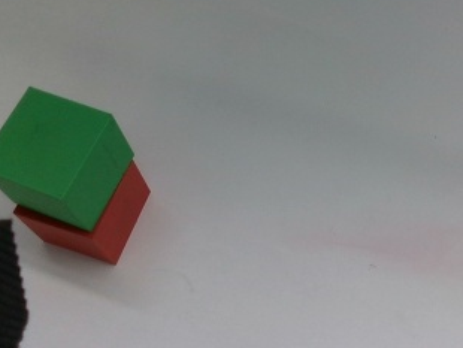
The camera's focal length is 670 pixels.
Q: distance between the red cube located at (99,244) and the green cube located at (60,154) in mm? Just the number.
73
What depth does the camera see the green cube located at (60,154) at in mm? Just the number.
334
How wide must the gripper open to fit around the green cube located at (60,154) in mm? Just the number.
67
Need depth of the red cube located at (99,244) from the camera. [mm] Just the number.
382
